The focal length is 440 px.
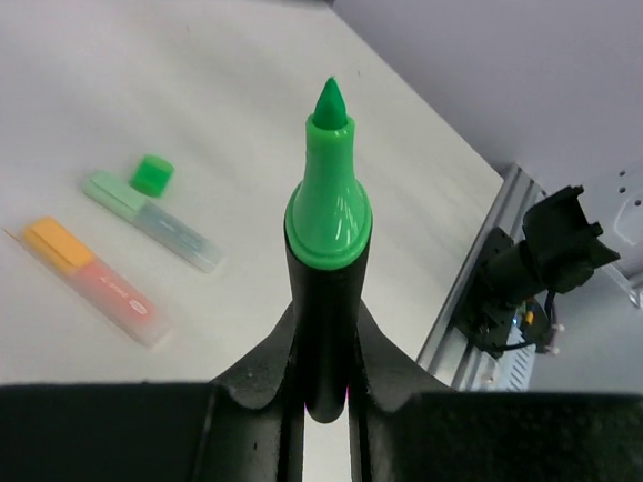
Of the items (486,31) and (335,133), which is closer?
(335,133)

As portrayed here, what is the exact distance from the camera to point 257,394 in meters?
0.072

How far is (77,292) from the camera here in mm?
297

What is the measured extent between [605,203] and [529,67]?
0.364 meters

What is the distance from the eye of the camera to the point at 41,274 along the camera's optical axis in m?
0.293

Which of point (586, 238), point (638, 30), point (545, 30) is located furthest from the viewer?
point (545, 30)

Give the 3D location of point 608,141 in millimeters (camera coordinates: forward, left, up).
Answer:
(661, -443, 154)

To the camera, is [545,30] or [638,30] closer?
[638,30]

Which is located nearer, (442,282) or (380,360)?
(380,360)

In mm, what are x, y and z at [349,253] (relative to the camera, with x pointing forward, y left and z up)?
(79, -5, -2)

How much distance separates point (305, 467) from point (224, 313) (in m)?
0.129

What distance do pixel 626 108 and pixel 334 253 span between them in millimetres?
734

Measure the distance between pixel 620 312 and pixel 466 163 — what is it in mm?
340

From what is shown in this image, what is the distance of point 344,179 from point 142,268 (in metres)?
0.291

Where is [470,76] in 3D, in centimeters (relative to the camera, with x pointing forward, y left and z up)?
(71.0, -24.3, 26.9)

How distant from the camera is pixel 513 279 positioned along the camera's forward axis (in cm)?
47.5

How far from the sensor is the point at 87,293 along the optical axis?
296 millimetres

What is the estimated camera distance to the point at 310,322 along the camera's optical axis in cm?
9.3

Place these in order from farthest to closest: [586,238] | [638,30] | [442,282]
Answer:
[638,30]
[442,282]
[586,238]

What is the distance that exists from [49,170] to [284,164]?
0.703ft

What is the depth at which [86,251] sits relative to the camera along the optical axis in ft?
0.982

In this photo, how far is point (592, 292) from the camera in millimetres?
658

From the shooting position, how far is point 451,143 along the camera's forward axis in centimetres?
67.5
